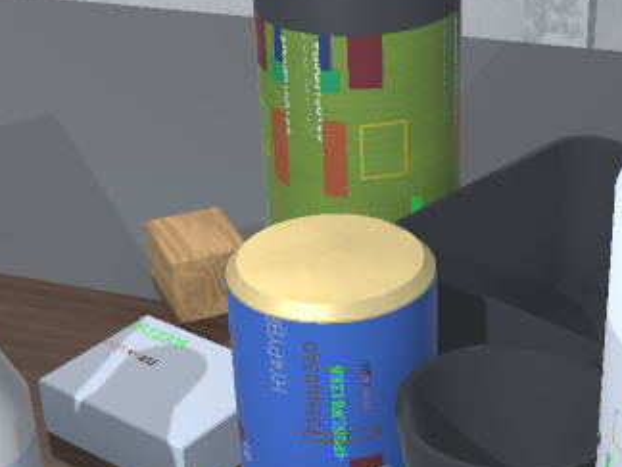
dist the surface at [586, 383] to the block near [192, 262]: 23.6 cm
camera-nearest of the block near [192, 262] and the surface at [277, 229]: the surface at [277, 229]
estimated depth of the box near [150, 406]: 56.3 cm
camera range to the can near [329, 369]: 47.1 cm
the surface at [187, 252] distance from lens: 66.0 cm
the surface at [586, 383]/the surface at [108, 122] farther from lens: the surface at [108, 122]
